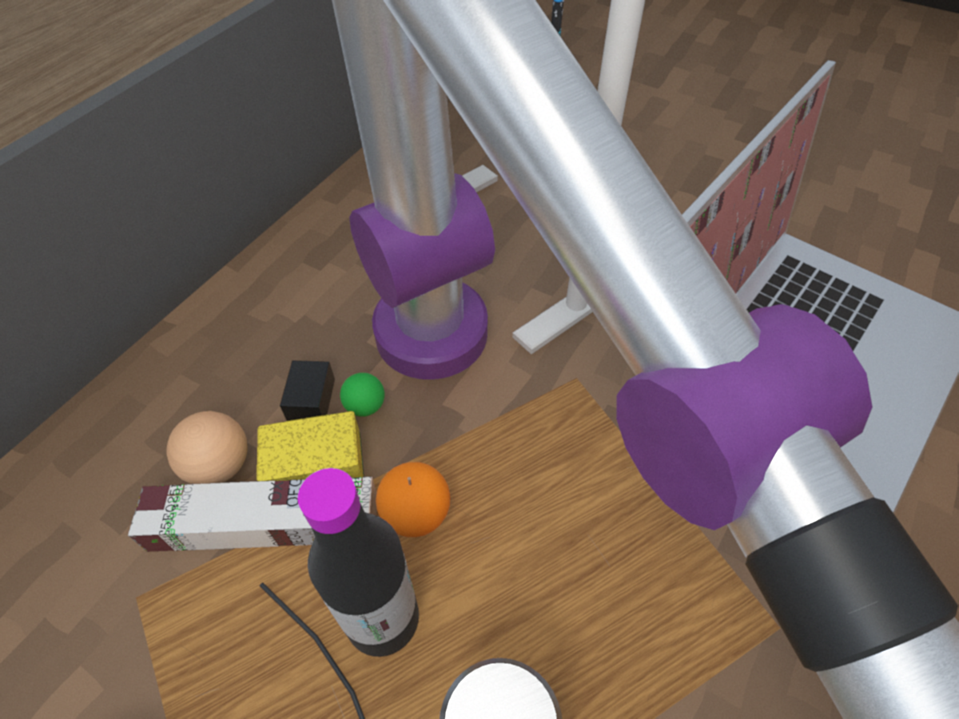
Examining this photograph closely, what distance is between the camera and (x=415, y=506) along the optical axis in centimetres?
52.5

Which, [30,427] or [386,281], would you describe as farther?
[30,427]

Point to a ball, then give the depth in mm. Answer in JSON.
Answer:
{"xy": [207, 448], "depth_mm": 551}

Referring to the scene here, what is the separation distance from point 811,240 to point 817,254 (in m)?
0.04

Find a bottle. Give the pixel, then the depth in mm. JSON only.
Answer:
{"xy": [358, 566], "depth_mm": 380}

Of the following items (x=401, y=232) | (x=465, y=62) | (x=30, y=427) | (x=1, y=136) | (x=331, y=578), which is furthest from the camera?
(x=1, y=136)

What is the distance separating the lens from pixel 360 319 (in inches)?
28.17

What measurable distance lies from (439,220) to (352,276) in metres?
0.24

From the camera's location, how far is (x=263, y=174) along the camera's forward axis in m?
0.83

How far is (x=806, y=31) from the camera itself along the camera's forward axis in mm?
1088

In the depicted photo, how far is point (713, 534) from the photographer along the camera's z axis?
1.855 ft

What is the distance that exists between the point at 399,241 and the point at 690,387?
11.58 inches

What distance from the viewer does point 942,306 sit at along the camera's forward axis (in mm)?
706

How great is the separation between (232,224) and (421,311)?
1.141ft

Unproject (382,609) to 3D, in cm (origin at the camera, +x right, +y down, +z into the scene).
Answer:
(-6.3, 16.2, 42.0)

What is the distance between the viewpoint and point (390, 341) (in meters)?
0.65

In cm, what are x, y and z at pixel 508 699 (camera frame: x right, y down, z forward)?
(1.8, 20.5, 39.0)

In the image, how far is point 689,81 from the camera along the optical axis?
99.9 cm

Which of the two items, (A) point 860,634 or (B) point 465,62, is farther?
(B) point 465,62
